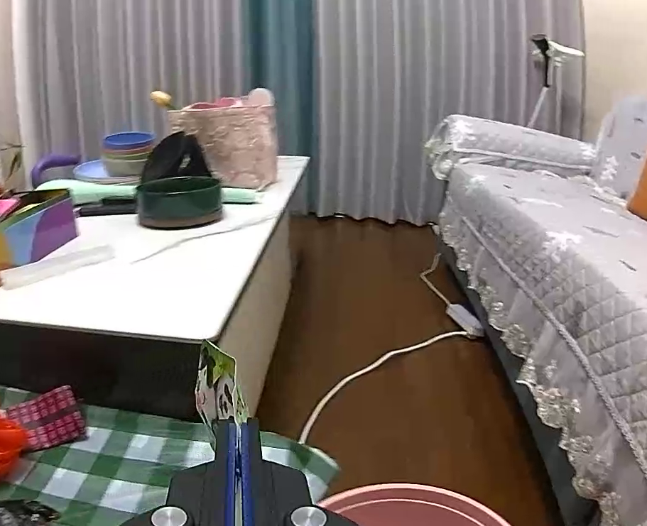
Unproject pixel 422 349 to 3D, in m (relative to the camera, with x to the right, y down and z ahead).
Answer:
(0.267, 0.221, 1.128)

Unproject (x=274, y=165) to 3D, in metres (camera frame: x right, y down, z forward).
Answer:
(-0.102, -0.215, 0.942)

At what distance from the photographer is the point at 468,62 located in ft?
6.349

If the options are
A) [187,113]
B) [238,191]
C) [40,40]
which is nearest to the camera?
[238,191]

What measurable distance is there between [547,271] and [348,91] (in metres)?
1.542

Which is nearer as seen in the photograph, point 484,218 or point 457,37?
point 484,218

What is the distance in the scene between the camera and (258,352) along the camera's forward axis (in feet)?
1.940

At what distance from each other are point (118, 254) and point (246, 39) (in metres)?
1.768

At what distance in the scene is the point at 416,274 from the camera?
1.633 m

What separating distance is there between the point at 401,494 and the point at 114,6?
95.86 inches

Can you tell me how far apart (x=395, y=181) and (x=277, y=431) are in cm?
162.6

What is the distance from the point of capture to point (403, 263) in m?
1.734

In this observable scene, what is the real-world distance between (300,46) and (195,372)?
1.935m

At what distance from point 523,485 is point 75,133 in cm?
248.5

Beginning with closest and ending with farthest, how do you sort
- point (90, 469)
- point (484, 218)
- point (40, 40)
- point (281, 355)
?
point (90, 469), point (281, 355), point (484, 218), point (40, 40)

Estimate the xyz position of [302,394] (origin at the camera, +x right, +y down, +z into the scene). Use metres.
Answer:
(-0.042, 0.285, 0.921)

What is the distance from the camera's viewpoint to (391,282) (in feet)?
5.082

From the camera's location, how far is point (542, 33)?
1837mm

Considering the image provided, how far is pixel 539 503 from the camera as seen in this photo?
648 mm

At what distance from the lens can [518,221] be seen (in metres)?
0.939

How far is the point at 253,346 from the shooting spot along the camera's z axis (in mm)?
554

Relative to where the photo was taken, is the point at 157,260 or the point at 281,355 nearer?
the point at 157,260

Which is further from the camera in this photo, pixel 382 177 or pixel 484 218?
pixel 382 177
